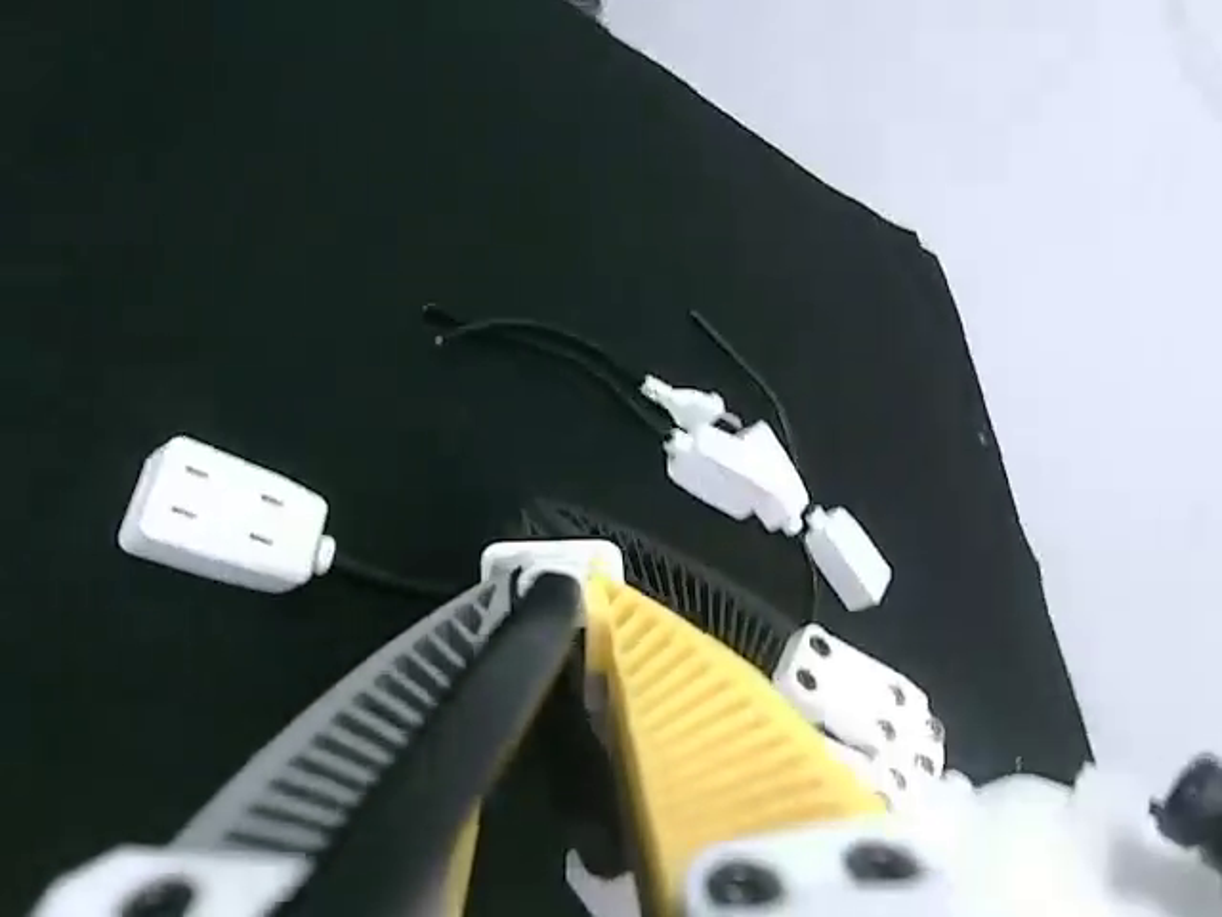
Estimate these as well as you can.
Measure the width of the white outlet socket from the image. (Unit: centimeters) Roughly is fine. Reply in plain English.
It's about 3 cm across.
How long is the white outlet socket, as best you can tell? (Unit: centimeters) Roughly is fine. Reply in plain English.
It comes to about 6 cm.
Give me the depth of the white outlet socket. (Unit: centimeters) Roughly is fine. Reply in plain English.
Roughly 24 cm.
